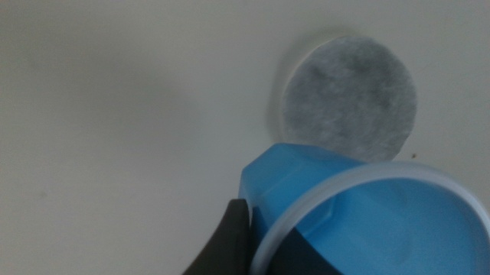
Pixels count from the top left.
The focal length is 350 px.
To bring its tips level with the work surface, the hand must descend 0.085m.
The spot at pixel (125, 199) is 0.000m above the work surface.
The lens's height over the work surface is 0.198m.
